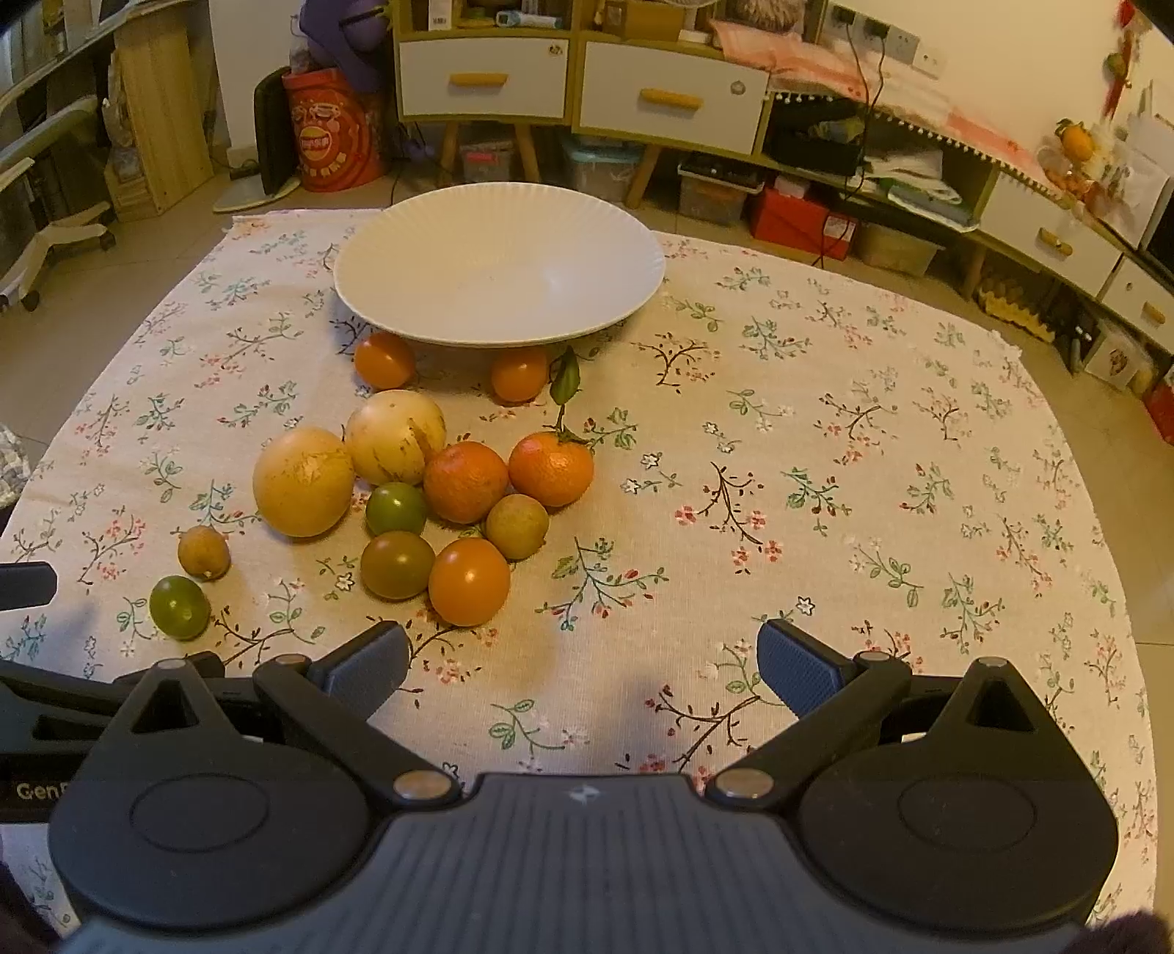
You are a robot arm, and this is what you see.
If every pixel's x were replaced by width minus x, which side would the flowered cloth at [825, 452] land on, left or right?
left
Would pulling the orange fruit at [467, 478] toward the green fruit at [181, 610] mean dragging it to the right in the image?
no
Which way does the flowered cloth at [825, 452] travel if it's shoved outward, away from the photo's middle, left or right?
right
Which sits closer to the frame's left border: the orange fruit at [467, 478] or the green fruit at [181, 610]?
the green fruit
